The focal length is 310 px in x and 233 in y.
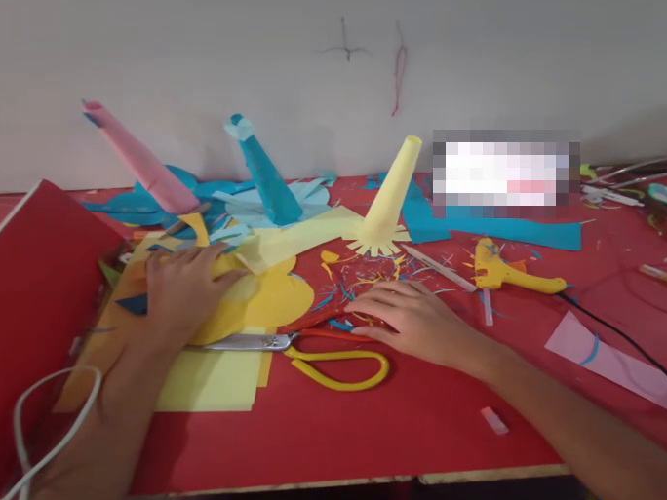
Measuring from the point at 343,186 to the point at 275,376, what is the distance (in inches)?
16.52

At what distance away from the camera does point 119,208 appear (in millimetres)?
537

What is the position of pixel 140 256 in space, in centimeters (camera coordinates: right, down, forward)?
(-28.3, 1.4, 47.8)

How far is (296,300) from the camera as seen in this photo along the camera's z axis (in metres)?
0.41

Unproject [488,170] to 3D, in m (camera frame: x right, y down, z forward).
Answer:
(0.256, -0.171, 0.509)

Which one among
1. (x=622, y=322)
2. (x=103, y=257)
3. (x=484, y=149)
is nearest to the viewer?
(x=622, y=322)

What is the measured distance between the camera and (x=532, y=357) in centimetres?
33.3

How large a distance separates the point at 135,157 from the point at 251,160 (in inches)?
5.72

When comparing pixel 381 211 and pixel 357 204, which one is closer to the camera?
pixel 381 211

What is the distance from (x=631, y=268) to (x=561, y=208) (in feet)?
0.52

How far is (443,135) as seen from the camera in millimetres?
520

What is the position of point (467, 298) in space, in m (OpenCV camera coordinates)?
(0.177, 0.084, 0.388)

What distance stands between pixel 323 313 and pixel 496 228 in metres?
0.32

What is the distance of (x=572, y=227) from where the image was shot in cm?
46.7

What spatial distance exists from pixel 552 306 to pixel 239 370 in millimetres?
402

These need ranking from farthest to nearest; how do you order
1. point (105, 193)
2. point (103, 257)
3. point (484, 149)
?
point (105, 193)
point (484, 149)
point (103, 257)

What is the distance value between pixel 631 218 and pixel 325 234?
0.51 metres

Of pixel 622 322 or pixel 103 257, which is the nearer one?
pixel 622 322

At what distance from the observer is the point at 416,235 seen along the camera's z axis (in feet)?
1.55

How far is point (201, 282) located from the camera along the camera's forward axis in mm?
375

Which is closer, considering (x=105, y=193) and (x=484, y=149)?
(x=484, y=149)

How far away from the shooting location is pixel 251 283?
430mm

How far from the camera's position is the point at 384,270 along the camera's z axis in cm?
43.0
